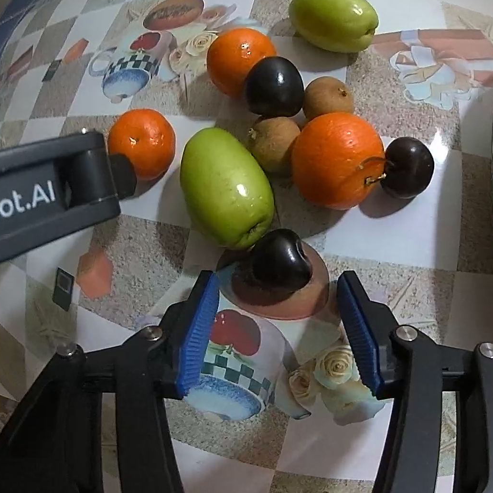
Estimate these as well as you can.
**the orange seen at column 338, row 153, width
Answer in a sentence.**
The span of the orange seen at column 338, row 153 from edge to edge is 3 cm.

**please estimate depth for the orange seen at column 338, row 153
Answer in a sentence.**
The orange seen at column 338, row 153 lies at roughly 10 cm from the camera.

